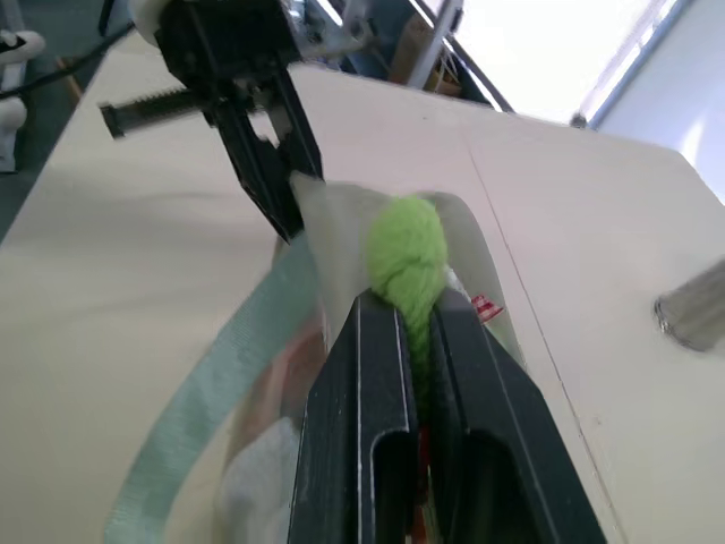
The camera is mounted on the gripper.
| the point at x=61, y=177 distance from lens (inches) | 13.3 |
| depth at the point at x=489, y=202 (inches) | 19.0 |
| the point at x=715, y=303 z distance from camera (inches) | 15.0 |
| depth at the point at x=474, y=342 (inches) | 2.8 |
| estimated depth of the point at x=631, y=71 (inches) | 41.8 |
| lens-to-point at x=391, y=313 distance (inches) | 3.0 |
